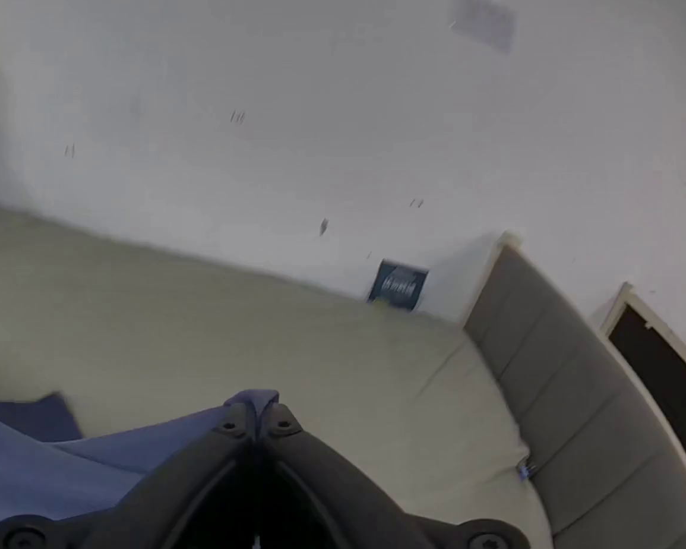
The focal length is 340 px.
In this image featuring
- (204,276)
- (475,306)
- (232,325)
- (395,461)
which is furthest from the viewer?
(475,306)

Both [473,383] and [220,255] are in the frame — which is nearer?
[473,383]

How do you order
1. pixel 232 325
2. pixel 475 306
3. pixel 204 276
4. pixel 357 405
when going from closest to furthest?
1. pixel 357 405
2. pixel 232 325
3. pixel 204 276
4. pixel 475 306

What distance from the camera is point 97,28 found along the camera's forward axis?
729 millimetres

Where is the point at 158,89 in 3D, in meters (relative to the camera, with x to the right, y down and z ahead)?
(-0.564, -0.607, 0.864)

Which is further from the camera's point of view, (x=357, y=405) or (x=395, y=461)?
(x=357, y=405)

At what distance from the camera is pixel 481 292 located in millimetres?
1117

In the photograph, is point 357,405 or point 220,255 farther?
point 220,255

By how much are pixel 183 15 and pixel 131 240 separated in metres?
0.83

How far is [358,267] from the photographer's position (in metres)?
1.17

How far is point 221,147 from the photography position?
967 millimetres

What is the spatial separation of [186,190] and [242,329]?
527 mm

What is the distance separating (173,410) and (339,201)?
0.78m

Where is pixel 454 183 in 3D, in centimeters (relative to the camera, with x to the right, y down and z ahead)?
(37.5, -29.0, 106.7)

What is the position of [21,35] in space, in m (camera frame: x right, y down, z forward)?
(-1.192, -0.972, 0.656)

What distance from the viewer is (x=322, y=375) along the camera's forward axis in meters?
0.78

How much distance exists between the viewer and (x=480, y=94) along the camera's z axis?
3.107 ft

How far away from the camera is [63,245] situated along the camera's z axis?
0.89 metres

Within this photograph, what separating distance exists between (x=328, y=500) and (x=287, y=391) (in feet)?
2.23

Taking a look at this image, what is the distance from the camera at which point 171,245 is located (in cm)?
109.2

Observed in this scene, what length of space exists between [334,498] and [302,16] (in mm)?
1113

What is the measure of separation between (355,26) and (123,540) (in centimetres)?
112.6

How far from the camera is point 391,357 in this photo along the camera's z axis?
0.93 metres
